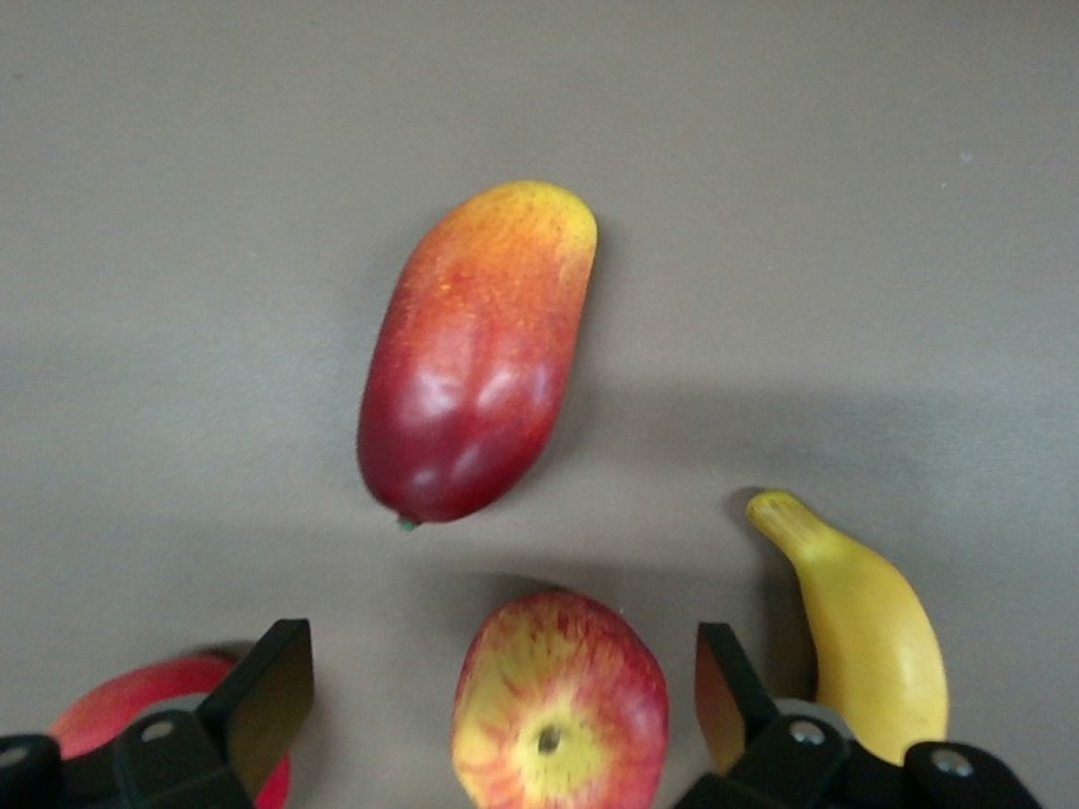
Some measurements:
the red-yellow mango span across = 6.1 centimeters
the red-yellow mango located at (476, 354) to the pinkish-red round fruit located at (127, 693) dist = 15.9 centimeters
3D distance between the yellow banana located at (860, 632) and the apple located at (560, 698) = 10.3 centimeters
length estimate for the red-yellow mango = 11.5 centimeters
